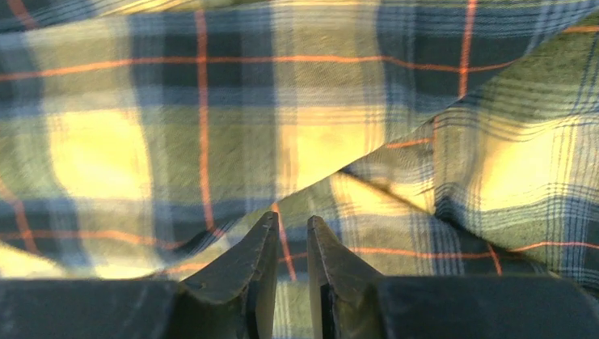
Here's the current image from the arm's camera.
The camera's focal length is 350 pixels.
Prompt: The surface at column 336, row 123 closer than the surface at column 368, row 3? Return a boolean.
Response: False

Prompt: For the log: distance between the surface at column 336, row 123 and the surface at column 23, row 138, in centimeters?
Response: Looks like 18 centimeters.

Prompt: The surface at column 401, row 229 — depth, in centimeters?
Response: Its depth is about 22 centimeters.

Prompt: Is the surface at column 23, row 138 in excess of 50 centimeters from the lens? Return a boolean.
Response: False

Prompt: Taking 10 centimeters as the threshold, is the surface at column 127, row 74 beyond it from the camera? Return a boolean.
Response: True

